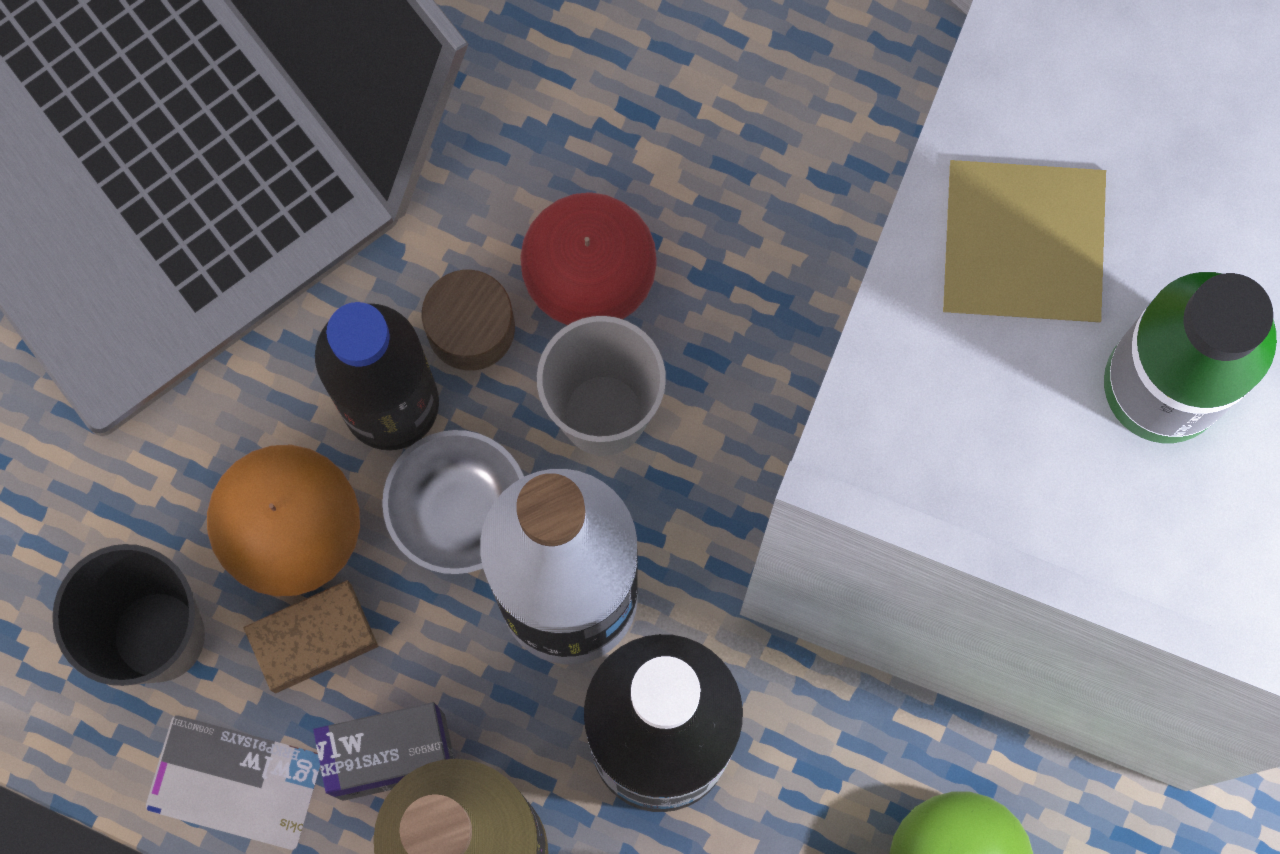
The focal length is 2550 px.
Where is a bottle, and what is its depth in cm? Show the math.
Location: (1191, 356)
Endpoints: (1145, 309), (1237, 401)
Span in pixels = √((1237 − 1145)² + (401 − 309)²) = 130 px
True span ≈ 4.8 cm
Distance from the camera = focal length × true span ÷ span in pixels = 2550 × 4.8 ÷ 130 = 94.2 cm
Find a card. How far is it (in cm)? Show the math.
Location: (234, 782)
Endpoints: (159, 762), (309, 802)
Span in pixels = √((309 − 159)² + (802 − 762)²) = 155 px
True span ≈ 8.5 cm
Distance from the camera = focal length × true span ÷ span in pixels = 2550 × 8.5 ÷ 155 = 139.8 cm
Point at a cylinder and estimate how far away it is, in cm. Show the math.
Location: (468, 319)
Endpoints: (456, 271), (480, 368)
Span in pixels = √((480 − 456)² + (368 − 271)²) = 100 px
True span ≈ 5.5 cm
Distance from the camera = focal length × true span ÷ span in pixels = 2550 × 5.5 ÷ 100 = 140.2 cm
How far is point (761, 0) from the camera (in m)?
1.480
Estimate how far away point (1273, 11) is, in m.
1.075
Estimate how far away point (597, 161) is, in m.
1.461
